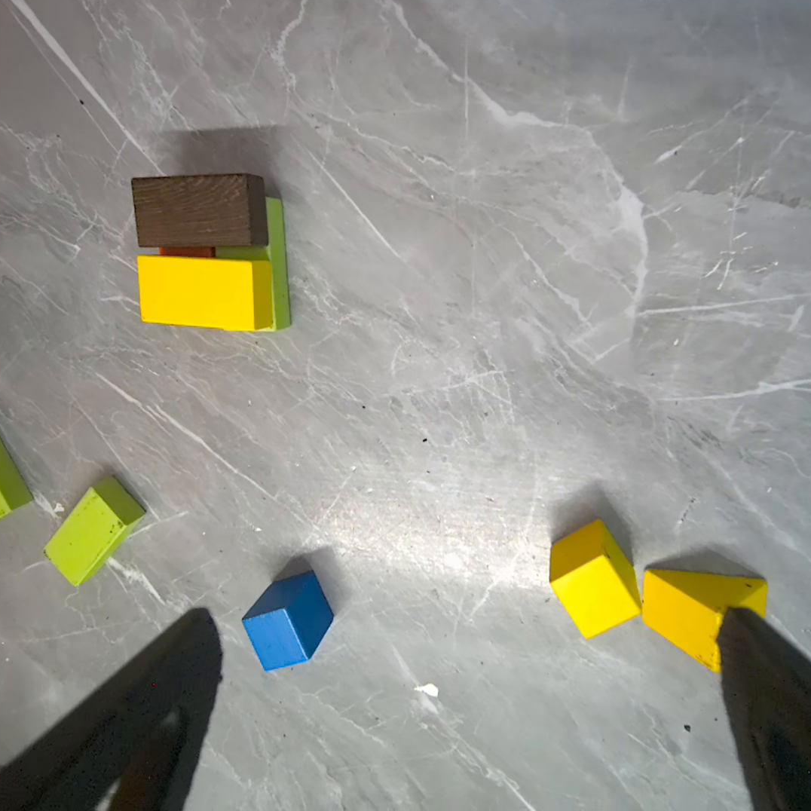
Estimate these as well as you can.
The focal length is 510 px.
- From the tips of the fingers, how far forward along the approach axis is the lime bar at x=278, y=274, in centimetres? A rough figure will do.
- 18 centimetres.
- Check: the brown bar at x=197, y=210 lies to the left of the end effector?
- Yes.
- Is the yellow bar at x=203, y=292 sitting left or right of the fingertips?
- Left.
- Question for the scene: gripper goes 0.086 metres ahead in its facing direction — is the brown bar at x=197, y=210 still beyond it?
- Yes.
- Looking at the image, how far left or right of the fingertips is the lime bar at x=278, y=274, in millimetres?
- Left: 90 millimetres.
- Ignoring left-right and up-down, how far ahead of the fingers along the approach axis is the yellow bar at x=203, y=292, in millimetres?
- 160 millimetres.
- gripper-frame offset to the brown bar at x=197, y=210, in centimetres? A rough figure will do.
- Left: 12 centimetres, up: 4 centimetres, forward: 17 centimetres.
